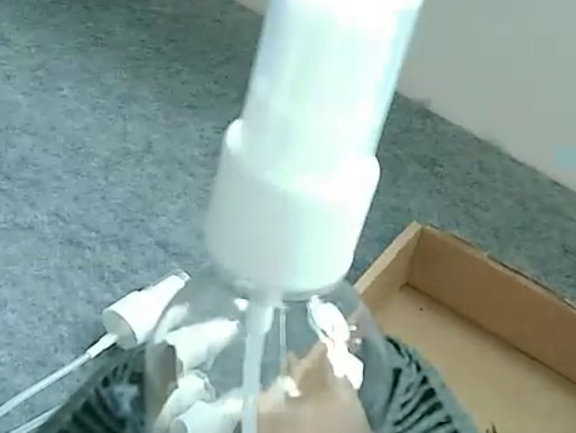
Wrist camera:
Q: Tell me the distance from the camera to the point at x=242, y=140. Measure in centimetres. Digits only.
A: 8.4
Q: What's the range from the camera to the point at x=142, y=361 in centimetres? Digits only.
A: 10.8
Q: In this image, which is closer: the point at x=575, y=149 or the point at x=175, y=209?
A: point at x=175, y=209
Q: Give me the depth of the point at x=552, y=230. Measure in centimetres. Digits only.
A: 40.0
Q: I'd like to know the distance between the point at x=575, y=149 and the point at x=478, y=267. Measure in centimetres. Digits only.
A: 17.8
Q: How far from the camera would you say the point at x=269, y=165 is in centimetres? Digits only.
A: 8.2
